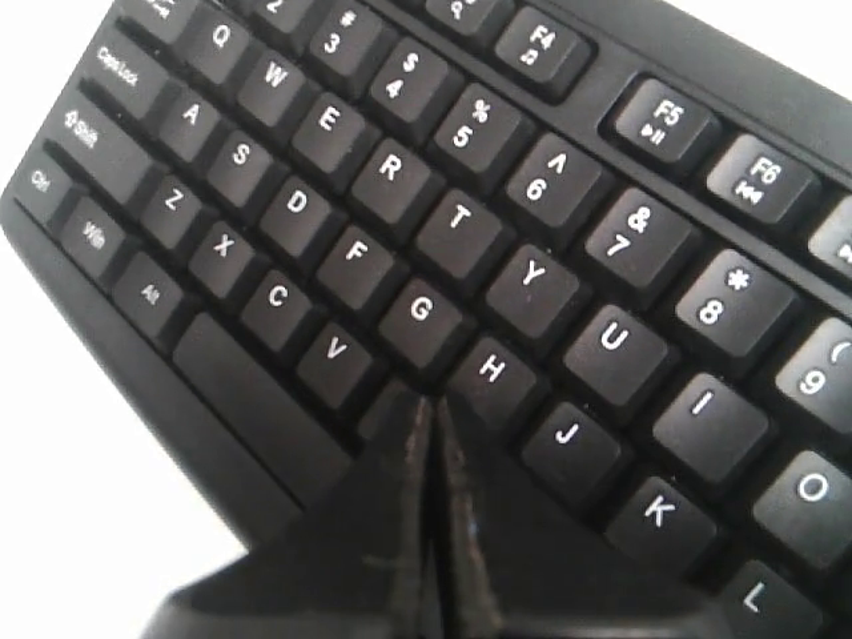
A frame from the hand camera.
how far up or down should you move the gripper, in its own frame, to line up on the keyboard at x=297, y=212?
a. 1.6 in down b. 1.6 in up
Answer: b
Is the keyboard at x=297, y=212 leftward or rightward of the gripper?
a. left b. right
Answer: a
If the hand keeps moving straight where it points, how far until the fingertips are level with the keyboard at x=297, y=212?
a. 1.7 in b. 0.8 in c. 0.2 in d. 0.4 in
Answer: a
